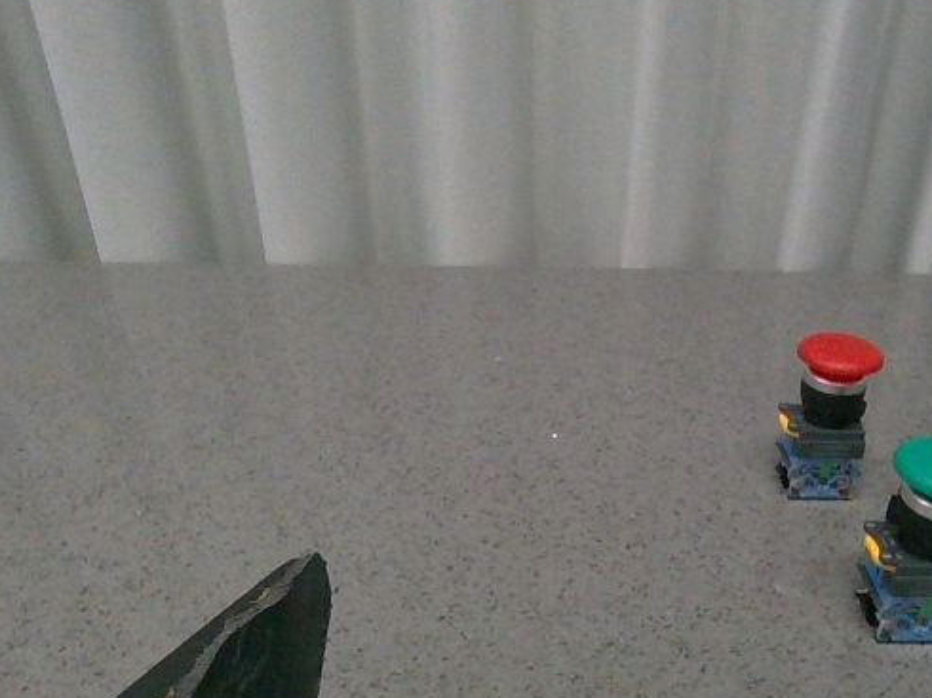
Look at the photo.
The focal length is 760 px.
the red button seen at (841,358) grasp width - 3.7 cm
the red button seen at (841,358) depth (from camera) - 34.2 cm
